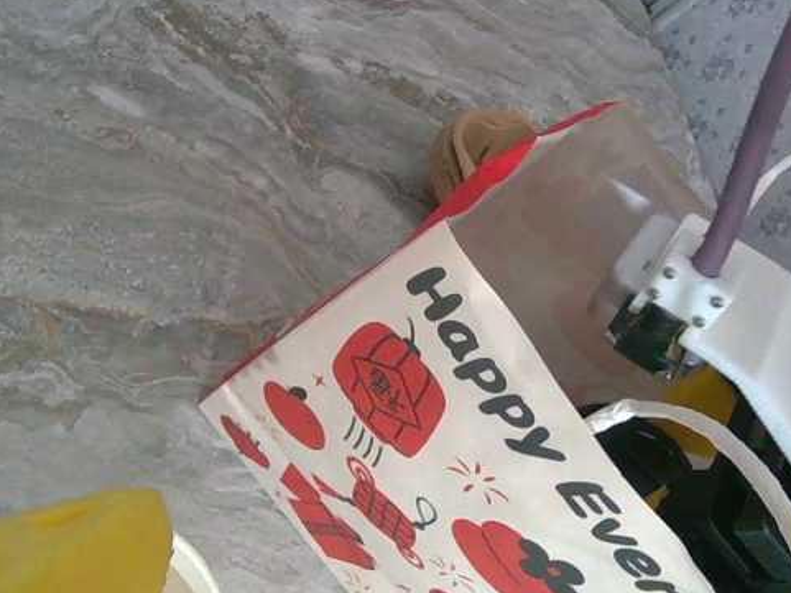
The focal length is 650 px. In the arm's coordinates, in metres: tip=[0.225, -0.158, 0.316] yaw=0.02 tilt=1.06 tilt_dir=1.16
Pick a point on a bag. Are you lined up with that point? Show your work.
Bag: at (420, 437)
Where the gripper would land, going straight down: (206, 568)
Offset right in the picture ≈ 0.058 m
Offset up in the picture ≈ 0.043 m
Picture right, in the arm's axes = (cos(yaw), sin(yaw)) = (cos(0.02), sin(0.02)) = (1.000, 0.020)
Picture up, in the arm's axes = (-sin(yaw), cos(yaw)) = (-0.020, 1.000)
Move = offset right * picture right + offset up * picture up = 0.058 * (1.000, 0.020) + 0.043 * (-0.020, 1.000) = (0.057, 0.044) m
Target = tip + move = (0.225, -0.158) + (0.057, 0.044) = (0.282, -0.114) m
Length of the move = sqrt(0.057^2 + 0.044^2) = 0.072 m
Lined up (within 0.02 m)? 0.072 >= 0.02, so no
